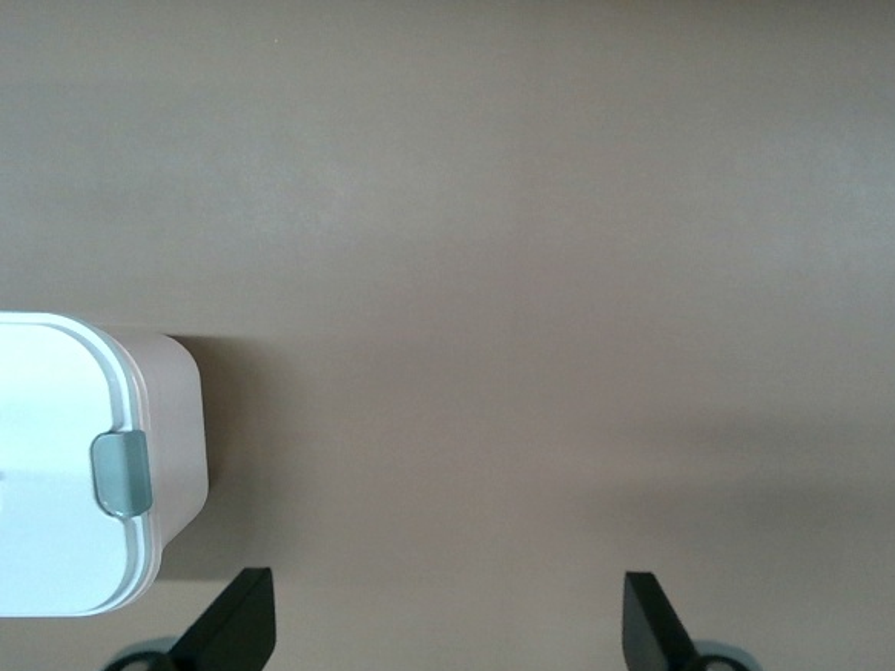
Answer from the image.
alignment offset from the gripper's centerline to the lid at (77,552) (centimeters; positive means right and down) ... [-29.7, 10.6]
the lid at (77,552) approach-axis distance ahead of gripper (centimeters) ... 26.6
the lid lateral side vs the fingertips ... left
